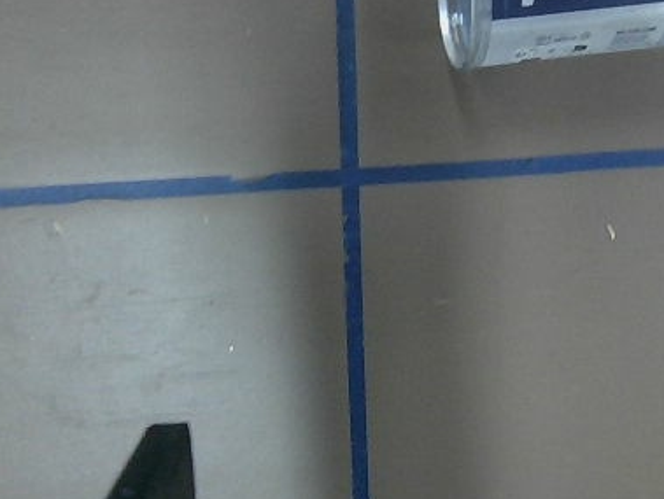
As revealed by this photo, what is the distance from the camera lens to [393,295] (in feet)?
1.520

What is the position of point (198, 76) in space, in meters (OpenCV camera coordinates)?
(-0.069, -0.090, 0.427)

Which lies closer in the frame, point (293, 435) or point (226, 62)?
point (226, 62)

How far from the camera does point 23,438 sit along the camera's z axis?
467 millimetres

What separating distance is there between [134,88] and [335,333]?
0.171 meters

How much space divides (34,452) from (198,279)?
136 mm

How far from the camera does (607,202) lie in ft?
1.505

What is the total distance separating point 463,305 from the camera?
0.468 meters

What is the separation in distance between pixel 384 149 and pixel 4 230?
0.671 feet

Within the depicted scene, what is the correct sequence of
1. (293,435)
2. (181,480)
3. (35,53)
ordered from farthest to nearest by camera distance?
(293,435) > (35,53) > (181,480)

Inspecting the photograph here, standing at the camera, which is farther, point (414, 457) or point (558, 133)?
point (414, 457)

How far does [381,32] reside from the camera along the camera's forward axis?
0.428 meters

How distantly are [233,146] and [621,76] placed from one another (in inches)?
8.45

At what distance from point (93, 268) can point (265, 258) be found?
91mm

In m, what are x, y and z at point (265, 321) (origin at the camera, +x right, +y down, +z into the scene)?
(-0.037, 0.040, 0.462)

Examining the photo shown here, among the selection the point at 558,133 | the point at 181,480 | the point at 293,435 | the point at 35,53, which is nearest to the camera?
the point at 181,480

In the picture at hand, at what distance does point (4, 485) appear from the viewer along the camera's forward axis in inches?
18.63

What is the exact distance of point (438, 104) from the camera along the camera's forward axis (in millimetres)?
439

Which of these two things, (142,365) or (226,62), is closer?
(226,62)

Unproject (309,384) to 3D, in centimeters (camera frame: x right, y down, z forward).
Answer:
(-1.3, 7.7, 47.2)

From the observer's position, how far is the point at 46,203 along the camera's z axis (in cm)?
43.8

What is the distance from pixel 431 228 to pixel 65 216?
0.644ft

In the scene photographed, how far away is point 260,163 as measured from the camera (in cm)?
44.0
